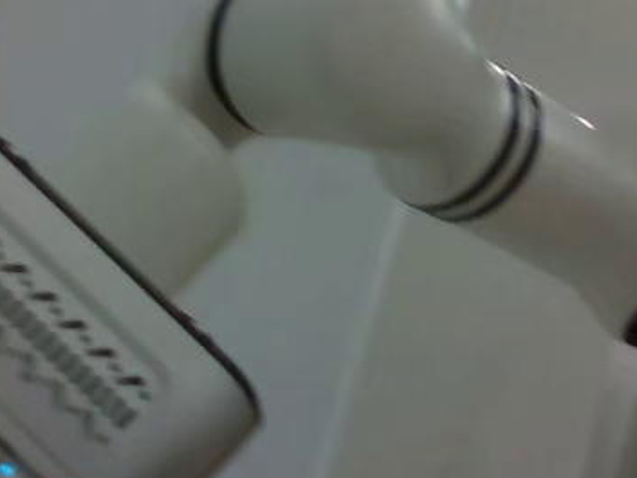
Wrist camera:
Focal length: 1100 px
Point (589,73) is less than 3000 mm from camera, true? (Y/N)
Y
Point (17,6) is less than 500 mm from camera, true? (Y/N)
N
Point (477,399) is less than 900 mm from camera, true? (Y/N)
N
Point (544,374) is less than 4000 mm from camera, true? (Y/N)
Y
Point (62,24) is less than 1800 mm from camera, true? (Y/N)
Y
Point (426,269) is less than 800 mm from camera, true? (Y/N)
N
